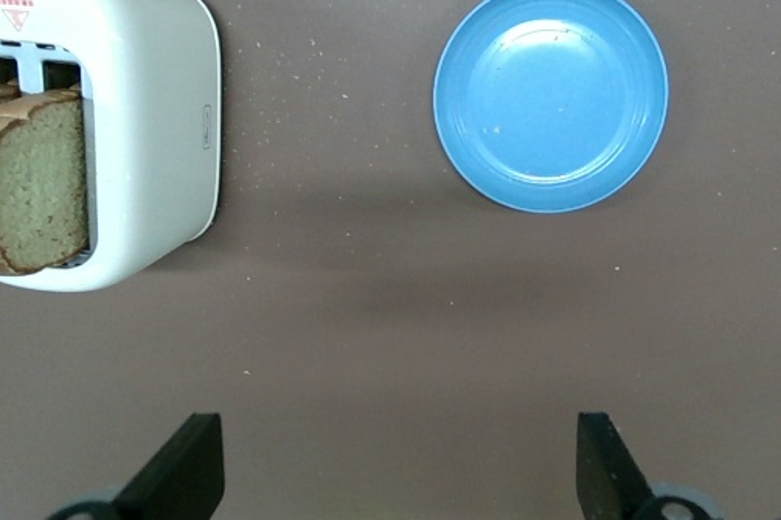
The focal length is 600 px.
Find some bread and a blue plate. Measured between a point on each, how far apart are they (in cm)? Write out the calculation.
Bread: at (22, 152), depth ≈ 34.8 cm
Blue plate: at (550, 78), depth ≈ 52.4 cm
Difference in the image plane ≈ 34.8 cm
Depth difference = 52.4 − 34.8 = 17.6 cm
Distance = √(difference in the image plane² + depth difference²) = √(34.8² + 17.6²) = 39.0 cm
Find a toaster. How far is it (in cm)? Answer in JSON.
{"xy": [47, 24], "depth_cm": 37.4}
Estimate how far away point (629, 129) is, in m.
0.526
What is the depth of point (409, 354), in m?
0.598
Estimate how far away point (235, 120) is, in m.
0.547
